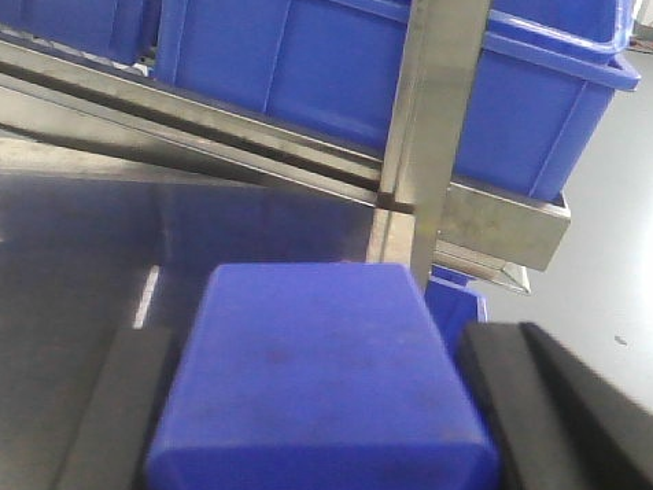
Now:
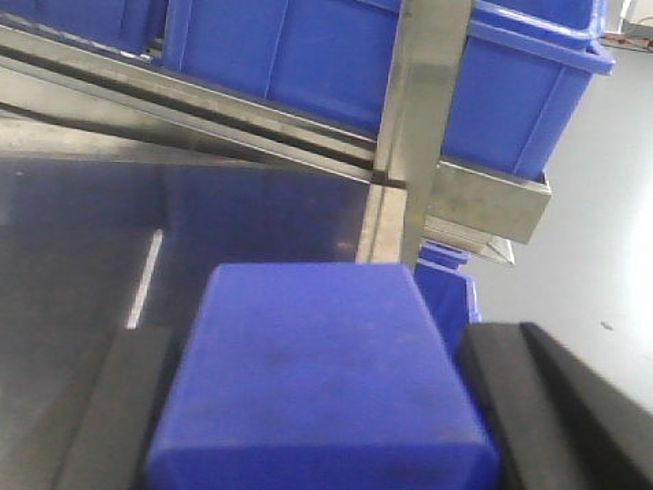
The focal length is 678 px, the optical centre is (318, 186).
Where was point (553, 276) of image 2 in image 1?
[565, 288]
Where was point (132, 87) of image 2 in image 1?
[122, 101]
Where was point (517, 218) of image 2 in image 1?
[534, 244]
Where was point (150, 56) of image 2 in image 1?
[143, 66]
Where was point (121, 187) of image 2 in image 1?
[106, 212]
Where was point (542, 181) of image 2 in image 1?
[561, 204]
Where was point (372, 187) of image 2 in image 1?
[377, 211]
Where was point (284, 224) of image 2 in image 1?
[282, 254]
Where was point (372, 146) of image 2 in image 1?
[378, 165]
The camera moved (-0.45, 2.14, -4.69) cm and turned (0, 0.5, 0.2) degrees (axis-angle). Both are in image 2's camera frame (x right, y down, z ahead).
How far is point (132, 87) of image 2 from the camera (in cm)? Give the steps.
In image 1: (122, 101)
Lens distortion: small
Corrected for the turn = (122, 101) rotated by (0, -0.5, -0.2) degrees = (115, 101)
Parallax in x = 115 - 132 = -17 px
Pixels from centre = 115 - 318 = -203 px
Depth = (focal length × move right - pixels from centre × move ahead) / parallax = (678 × (-0.45) - (-203) × (-4.69)) / (-17) = (-305.1 - 952.07) / (-17) = -1257.17 / (-17) = 74.0 cm
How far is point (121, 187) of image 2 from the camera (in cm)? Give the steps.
In image 1: (106, 212)
Lens distortion: small
Corrected for the turn = (106, 212) rotated by (0, -0.5, -0.2) degrees = (100, 213)
Parallax in y = 213 - 187 = 26 px
Pixels from centre = 213 - 186 = 27 px
Depth = (focal length × move down - pixels from centre × move ahead) / parallax = (678 × 2.14 - 27 × (-4.69)) / 26 = (1450.92 - (-126.63)) / 26 = 1577.55 / 26 = 60.7 cm
